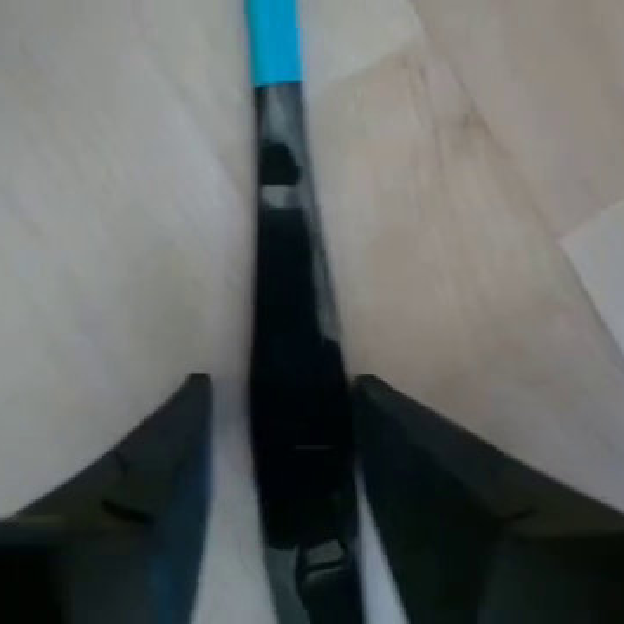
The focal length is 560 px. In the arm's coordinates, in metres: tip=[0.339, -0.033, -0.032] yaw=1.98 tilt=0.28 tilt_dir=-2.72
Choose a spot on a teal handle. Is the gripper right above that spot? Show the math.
Teal handle: pixel (281, 33)
Going straight down, the gripper lands at: (292, 405)
Offset right in the image ≈ -0.004 m
Offset up in the image ≈ 0.064 m
Image right, in the arm's axes = (cos(yaw), sin(yaw)) = (cos(1.98), sin(1.98)) = (-0.398, 0.917)
Image up, in the arm's axes = (-sin(yaw), cos(yaw)) = (-0.917, -0.398)
Move = offset right × image right + offset up × image up = -0.004 × (-0.398, 0.917) + 0.064 × (-0.917, -0.398) = (-0.057, -0.029) m
New position = tip + move = (0.339, -0.033) + (-0.057, -0.029) = (0.282, -0.062) m
Distance to move = √((-0.057)² + (-0.029)²) = 0.064 m
Lined up (within 0.02 m)? 0.064 ≥ 0.02, so no
